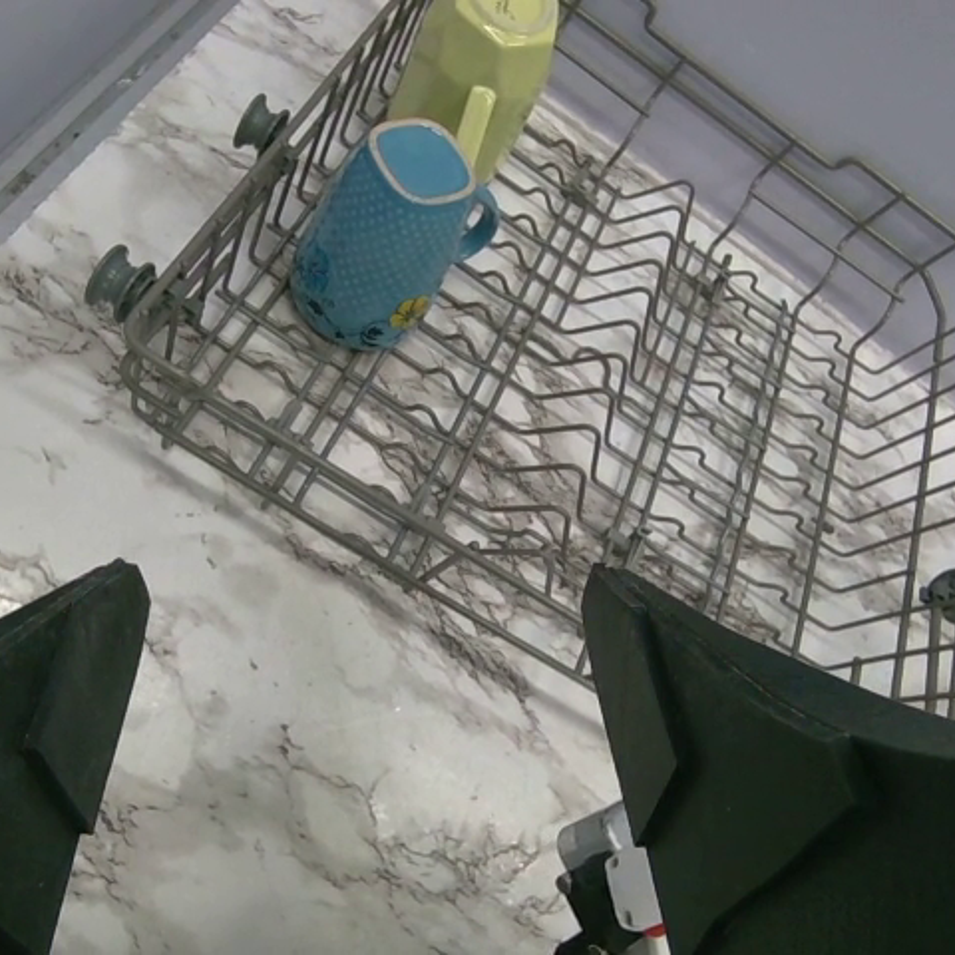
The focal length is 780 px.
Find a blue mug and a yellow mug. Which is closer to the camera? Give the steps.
Blue mug: at (381, 243), depth ≈ 37.2 cm
Yellow mug: at (478, 68), depth ≈ 41.9 cm
Compare the depths: 37.2 < 41.9
Answer: blue mug
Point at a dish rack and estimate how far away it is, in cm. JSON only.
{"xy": [641, 388], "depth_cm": 52.2}
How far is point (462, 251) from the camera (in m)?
0.463
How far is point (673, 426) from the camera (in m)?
0.508
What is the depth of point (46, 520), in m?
0.363
